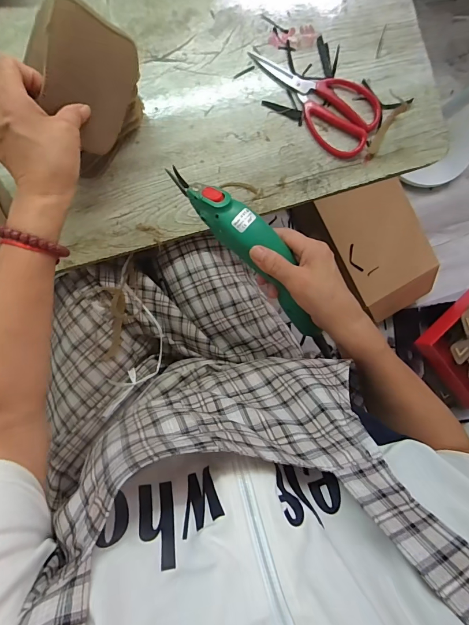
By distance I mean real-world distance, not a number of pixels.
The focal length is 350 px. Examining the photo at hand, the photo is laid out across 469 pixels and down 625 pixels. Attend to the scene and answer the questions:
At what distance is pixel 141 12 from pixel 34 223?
34.6 centimetres

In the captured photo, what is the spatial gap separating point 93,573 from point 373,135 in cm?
56.2

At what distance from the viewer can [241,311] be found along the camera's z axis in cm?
49.8

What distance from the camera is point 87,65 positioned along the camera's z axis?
34.2 cm

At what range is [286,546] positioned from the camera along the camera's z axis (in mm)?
201

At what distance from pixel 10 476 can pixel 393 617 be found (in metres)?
0.250

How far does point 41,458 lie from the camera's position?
301 mm

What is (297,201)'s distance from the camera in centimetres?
48.2

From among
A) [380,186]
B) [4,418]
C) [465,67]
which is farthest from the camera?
[465,67]

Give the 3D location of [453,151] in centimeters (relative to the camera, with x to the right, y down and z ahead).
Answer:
(64.3, -47.3, 104.2)

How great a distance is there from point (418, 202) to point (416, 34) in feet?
2.358

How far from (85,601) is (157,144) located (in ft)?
1.493

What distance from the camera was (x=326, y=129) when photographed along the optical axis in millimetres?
490

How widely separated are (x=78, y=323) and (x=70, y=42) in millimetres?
299

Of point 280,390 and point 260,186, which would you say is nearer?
point 280,390

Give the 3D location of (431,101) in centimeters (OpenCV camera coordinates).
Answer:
(28.2, -30.2, 50.8)

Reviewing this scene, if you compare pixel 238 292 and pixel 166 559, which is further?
pixel 238 292

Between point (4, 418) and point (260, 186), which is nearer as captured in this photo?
point (4, 418)

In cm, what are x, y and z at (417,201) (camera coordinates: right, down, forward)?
(58.9, -35.5, 113.6)

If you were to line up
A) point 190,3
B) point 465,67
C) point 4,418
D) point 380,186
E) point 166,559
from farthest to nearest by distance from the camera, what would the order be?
point 465,67 > point 380,186 > point 190,3 > point 4,418 > point 166,559

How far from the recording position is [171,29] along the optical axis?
1.514ft

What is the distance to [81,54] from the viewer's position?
0.334 metres

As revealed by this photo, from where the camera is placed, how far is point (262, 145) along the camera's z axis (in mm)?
475
